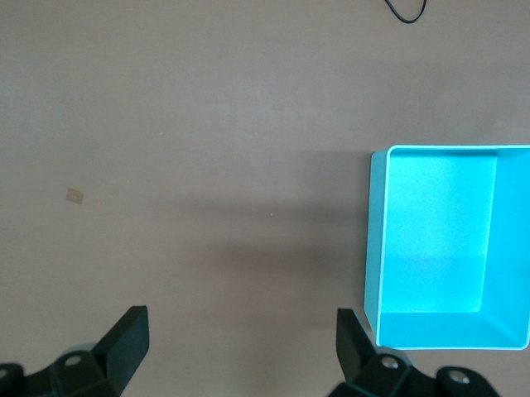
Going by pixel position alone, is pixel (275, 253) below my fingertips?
No.

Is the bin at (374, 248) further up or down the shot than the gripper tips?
Up.

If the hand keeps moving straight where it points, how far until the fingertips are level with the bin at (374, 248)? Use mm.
355 millimetres.

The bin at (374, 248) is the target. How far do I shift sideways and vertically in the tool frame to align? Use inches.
Right: 7.5 inches / down: 2.4 inches.

